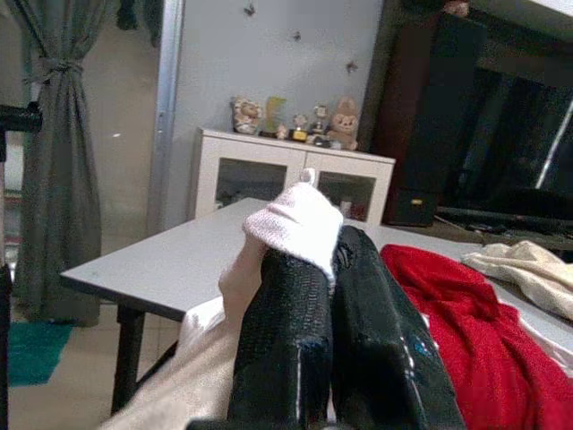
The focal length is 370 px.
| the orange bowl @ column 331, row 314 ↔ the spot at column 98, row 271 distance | not in the image |
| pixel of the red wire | no red wire in view |
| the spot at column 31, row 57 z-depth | 127 centimeters |
